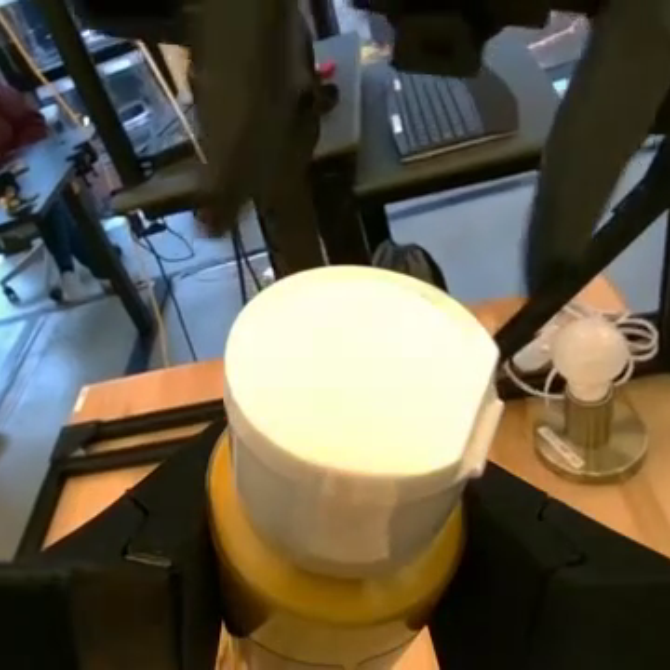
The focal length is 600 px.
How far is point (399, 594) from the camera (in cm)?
6.9
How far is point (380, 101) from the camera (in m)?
1.184
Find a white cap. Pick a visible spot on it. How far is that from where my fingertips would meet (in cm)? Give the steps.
Where the fingertips would meet: pixel (314, 446), depth ≈ 11.0 cm
White cap: pixel (361, 406), depth ≈ 5.5 cm
Ahead = object depth - fingertip depth = 5.5 - 11.0 = -5.5 cm
Right of the fingertips ≈ -0.1 cm
Down from the fingertips ≈ -1.3 cm
Distance = √(ahead² + right² + down²) = √((-5.5)² + (-0.1)² + (-1.3)²) = 5.7 cm
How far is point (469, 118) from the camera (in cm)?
100.5
